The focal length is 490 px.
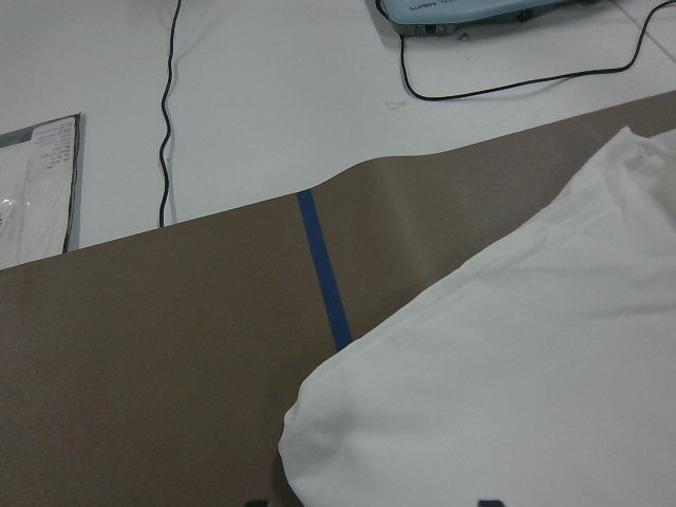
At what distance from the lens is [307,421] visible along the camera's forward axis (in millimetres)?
243

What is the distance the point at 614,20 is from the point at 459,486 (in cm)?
56.5

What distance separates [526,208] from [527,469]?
0.154m

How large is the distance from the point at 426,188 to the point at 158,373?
200 millimetres

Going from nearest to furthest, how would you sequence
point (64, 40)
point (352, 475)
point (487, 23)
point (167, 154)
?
point (352, 475)
point (167, 154)
point (487, 23)
point (64, 40)

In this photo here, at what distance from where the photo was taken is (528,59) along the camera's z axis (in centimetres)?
54.1

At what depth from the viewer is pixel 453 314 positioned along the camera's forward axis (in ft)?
0.902

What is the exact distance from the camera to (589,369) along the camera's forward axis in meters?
0.250

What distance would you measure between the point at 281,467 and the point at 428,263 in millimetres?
139

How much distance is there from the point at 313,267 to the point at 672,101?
0.904 feet

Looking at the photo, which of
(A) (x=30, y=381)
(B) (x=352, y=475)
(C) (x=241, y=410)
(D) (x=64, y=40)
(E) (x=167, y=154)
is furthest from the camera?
(D) (x=64, y=40)

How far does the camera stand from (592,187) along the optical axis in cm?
31.0

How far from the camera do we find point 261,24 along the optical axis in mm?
639

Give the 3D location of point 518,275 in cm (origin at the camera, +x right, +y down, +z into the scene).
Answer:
(10.3, 1.1, 28.3)

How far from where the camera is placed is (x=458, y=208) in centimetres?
31.3

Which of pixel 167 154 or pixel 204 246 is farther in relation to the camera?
pixel 167 154

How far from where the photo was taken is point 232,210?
0.335 m

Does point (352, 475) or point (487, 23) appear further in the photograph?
point (487, 23)

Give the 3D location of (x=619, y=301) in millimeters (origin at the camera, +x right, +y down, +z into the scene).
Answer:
(153, 25, 267)

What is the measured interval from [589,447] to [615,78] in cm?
42.9

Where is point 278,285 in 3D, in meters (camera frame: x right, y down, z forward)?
(-0.037, 0.018, 0.299)

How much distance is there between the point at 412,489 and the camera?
0.230 meters
